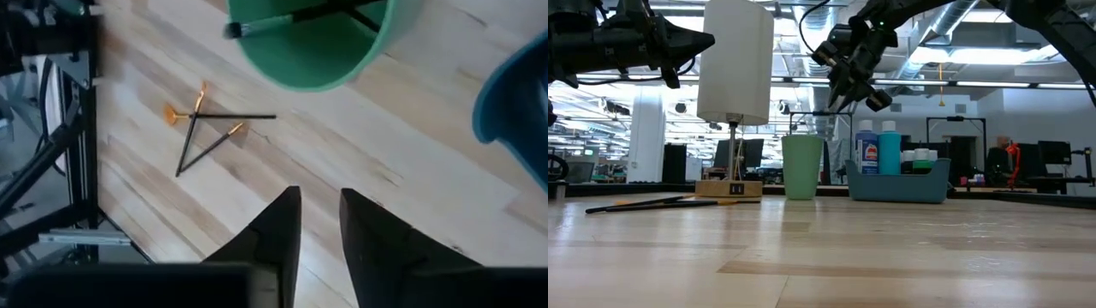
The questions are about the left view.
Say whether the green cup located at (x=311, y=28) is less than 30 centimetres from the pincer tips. yes
